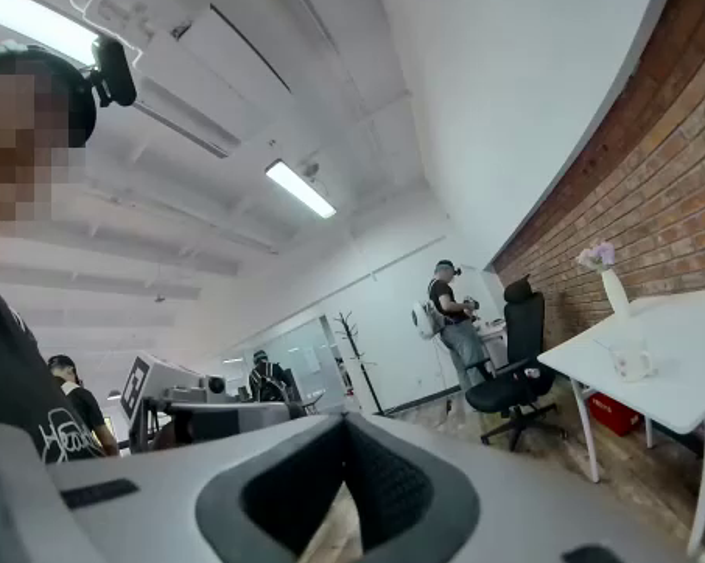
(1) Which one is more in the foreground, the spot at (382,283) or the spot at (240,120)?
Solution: The nearer one is the spot at (240,120).
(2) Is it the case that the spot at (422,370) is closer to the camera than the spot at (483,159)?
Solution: No.
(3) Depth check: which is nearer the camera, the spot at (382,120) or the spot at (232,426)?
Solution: The spot at (232,426) is closer to the camera.
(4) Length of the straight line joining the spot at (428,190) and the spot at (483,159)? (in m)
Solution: ~2.07 m
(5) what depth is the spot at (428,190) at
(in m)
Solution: Estimated at 3.48 m.
